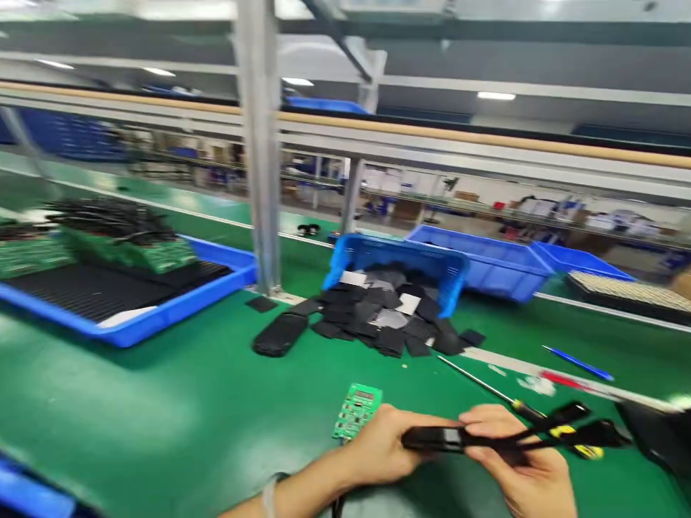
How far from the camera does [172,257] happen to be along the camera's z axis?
0.650 m

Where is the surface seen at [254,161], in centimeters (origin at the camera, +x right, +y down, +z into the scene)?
(-15.6, -22.6, 42.4)

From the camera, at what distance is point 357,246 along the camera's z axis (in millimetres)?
708

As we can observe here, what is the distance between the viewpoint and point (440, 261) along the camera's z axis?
0.605 meters

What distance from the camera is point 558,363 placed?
2.030 ft

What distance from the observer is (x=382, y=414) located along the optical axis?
26.5 centimetres

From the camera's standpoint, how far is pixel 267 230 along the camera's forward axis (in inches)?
20.12

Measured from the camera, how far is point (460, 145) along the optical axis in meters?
0.302

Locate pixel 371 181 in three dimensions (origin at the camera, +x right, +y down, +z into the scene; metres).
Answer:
(0.467, -1.761, 3.873)

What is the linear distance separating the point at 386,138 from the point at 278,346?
50.4 centimetres

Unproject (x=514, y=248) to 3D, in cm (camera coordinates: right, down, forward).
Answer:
(70.2, -5.9, 87.3)

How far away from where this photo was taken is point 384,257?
0.686m

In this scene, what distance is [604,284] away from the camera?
0.768m

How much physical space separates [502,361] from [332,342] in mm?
372

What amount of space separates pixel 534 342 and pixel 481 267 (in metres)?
0.351

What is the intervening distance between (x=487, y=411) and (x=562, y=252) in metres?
1.509
